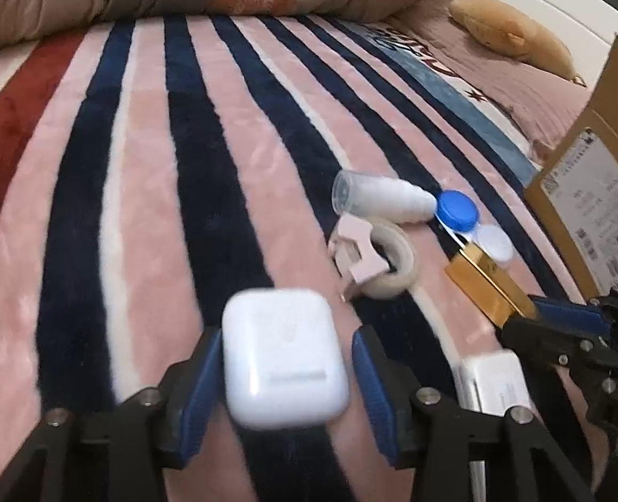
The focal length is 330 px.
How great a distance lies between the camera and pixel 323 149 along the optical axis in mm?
206

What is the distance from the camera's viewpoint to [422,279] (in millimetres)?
163

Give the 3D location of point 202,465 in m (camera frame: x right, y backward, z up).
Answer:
(-0.034, -0.087, -0.071)

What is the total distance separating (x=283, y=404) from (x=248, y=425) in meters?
0.015

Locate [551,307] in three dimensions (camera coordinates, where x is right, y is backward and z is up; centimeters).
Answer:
(13.5, -14.4, -3.1)

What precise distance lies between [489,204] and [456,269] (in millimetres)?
96

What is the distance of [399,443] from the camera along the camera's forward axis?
0.066 m

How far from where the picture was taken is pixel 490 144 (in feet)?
0.971

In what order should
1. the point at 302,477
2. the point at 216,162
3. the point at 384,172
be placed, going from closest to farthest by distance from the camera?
the point at 302,477
the point at 216,162
the point at 384,172

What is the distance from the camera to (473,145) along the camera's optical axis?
28.1cm

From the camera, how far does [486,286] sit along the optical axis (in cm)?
15.3

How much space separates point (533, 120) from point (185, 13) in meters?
0.497

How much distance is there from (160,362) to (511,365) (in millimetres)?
148

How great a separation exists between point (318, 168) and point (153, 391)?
15.2cm

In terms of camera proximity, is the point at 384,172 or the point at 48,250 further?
the point at 384,172

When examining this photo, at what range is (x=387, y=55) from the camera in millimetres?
401

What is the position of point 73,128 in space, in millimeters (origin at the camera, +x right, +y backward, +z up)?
(-157, -167, 83)

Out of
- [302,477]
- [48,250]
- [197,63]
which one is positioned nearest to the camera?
[302,477]

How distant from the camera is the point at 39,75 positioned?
0.661ft

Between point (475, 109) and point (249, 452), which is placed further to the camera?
point (475, 109)

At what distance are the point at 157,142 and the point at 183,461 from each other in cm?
17.2

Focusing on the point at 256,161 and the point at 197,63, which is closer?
the point at 256,161

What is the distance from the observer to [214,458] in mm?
90
